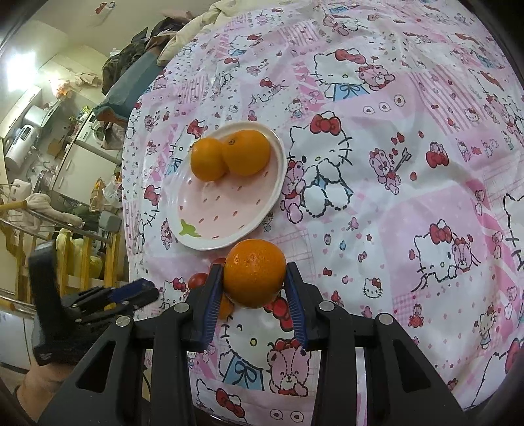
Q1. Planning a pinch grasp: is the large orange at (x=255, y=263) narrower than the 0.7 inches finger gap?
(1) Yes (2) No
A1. 2

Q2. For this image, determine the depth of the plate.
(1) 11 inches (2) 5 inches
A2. 1

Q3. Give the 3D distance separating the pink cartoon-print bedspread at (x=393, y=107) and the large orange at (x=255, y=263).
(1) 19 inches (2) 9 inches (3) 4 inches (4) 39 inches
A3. 2

